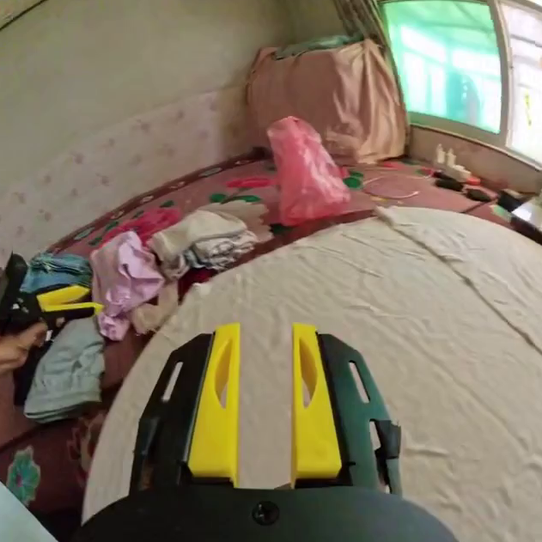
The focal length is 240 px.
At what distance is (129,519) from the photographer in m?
0.028

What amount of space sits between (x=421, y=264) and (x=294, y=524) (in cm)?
30.9

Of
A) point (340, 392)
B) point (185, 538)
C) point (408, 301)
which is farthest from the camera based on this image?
point (408, 301)

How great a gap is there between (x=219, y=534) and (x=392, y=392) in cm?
22.1

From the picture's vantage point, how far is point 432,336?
0.204m

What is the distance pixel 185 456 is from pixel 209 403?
0.065 feet

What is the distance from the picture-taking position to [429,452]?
133 millimetres

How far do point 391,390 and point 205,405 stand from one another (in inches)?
8.06

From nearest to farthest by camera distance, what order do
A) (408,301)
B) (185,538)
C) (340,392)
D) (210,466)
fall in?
(185,538), (210,466), (340,392), (408,301)

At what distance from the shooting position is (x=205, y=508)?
0.033m

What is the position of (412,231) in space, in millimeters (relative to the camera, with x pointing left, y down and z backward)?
(-201, -65, -317)

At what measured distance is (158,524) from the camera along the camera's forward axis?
0.093ft

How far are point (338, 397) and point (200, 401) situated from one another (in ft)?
0.153

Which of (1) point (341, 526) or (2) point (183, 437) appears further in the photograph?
(2) point (183, 437)

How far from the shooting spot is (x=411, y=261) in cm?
28.6

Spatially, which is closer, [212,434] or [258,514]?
[258,514]

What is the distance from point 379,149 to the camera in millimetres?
1125

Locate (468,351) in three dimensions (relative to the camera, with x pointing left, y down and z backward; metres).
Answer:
(-0.179, 0.060, -0.166)

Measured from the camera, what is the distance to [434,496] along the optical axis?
10.1 centimetres

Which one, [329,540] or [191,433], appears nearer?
[329,540]

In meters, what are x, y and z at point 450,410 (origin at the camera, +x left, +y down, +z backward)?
(-0.154, 0.105, -0.145)

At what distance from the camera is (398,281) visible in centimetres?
28.2

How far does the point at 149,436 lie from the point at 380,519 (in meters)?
0.068
